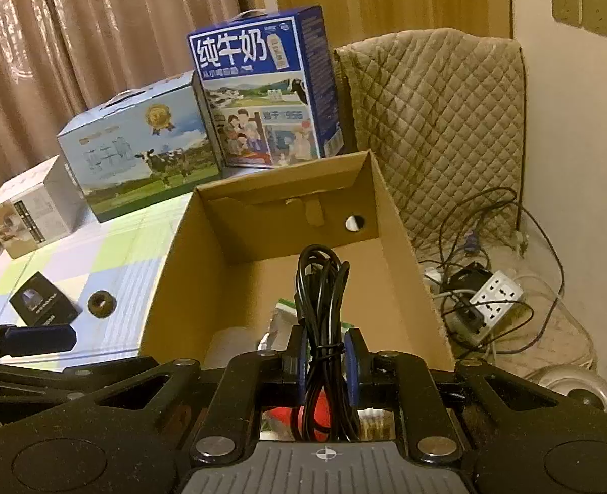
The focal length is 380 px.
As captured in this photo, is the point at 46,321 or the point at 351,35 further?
the point at 351,35

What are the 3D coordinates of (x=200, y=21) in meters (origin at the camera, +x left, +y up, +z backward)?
(0.414, 0.876, -1.255)

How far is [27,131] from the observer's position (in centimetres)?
138.0

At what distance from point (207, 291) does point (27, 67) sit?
160.3cm

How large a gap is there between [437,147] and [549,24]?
365 mm

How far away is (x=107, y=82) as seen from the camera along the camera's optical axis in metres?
1.353

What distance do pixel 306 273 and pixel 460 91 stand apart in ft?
2.250

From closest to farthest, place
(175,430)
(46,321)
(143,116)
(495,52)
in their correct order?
(175,430), (46,321), (143,116), (495,52)

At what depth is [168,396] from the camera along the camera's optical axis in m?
0.072

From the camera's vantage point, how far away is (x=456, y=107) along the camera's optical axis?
69.3 centimetres

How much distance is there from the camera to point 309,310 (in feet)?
0.479

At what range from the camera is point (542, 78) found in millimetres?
613

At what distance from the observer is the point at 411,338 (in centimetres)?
35.2

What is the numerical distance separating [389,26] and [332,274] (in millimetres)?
667

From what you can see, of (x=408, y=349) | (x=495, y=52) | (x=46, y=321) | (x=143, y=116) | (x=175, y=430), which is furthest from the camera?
(x=495, y=52)

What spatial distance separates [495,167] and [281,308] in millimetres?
648

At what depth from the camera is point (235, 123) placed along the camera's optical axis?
0.657 metres

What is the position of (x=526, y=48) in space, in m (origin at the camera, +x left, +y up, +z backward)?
(-0.469, 0.426, -0.624)

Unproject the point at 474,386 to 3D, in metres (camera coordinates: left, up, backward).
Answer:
(-0.037, -0.031, -0.074)

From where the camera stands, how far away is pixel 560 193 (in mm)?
663

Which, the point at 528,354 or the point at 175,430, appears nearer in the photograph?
the point at 175,430

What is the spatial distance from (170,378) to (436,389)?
0.061m

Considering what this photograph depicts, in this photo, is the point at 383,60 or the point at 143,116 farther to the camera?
the point at 383,60
